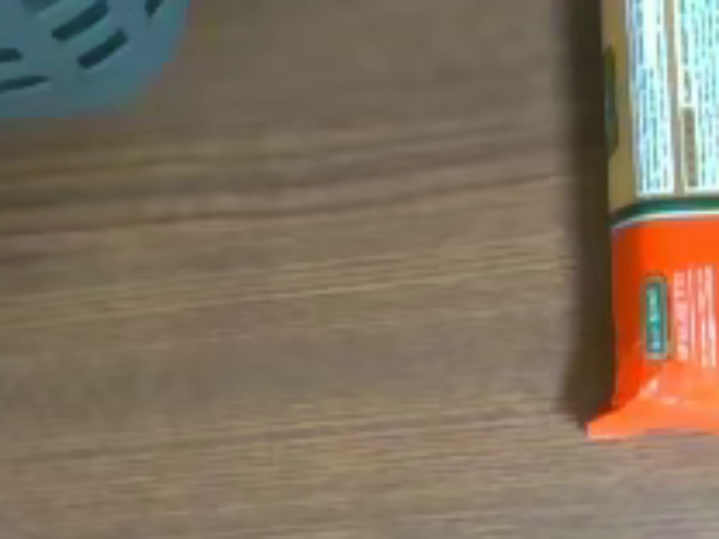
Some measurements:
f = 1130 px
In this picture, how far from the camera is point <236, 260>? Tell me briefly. Roughly 369 millimetres.
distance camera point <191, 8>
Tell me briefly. 392 millimetres or so.
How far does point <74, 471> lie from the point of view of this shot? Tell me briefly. About 357 millimetres from the camera.
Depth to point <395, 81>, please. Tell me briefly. It's 378 millimetres away.
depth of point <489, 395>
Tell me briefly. Its depth is about 351 millimetres.
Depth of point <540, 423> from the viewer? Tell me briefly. I'd say 347 millimetres.
